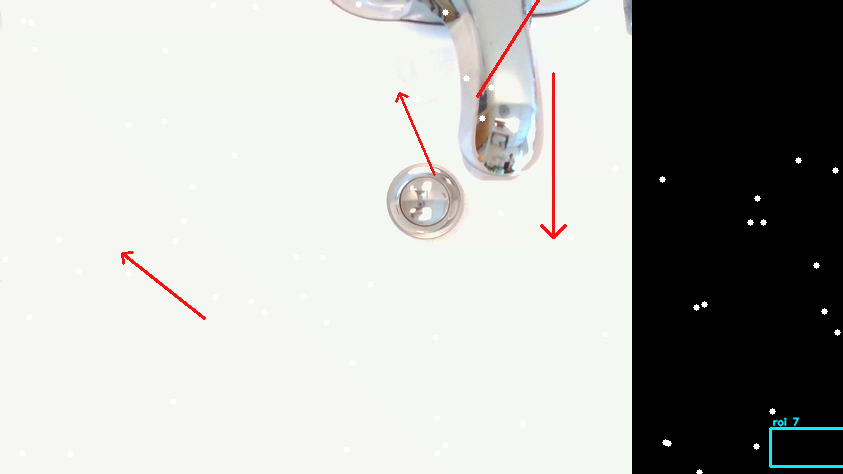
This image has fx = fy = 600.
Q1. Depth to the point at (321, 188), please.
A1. 18.8 inches.

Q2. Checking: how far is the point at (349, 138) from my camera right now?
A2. 18.8 inches.

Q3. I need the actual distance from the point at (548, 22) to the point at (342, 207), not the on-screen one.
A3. 8.5 inches.

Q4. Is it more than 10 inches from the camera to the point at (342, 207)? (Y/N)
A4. Y.

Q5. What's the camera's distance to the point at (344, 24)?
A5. 19.1 inches.

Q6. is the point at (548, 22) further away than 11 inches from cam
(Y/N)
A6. Y.

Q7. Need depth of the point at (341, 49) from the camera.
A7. 19.0 inches.

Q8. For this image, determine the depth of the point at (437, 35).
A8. 19.0 inches.

